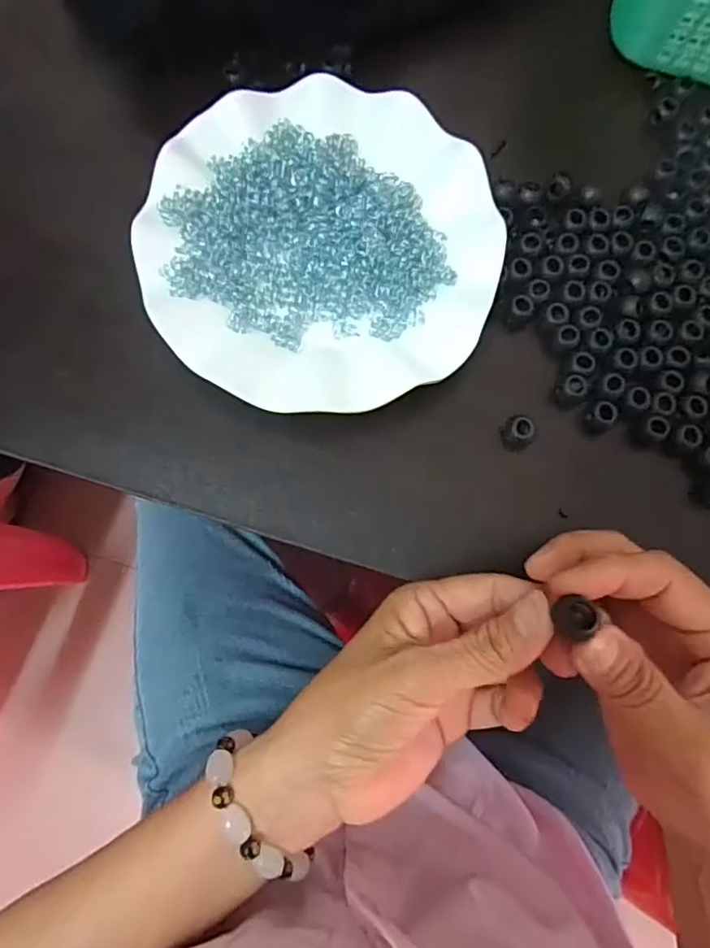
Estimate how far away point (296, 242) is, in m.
0.289
